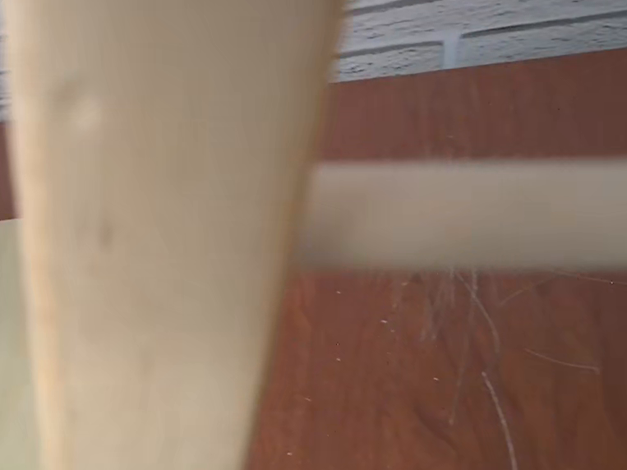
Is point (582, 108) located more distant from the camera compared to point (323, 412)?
Yes.
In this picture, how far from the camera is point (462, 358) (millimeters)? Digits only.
466
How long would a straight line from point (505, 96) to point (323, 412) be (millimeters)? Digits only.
351
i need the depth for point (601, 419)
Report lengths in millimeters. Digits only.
439
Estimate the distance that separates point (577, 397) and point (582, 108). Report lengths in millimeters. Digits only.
269
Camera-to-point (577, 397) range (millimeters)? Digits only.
447
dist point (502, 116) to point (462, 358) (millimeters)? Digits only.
246
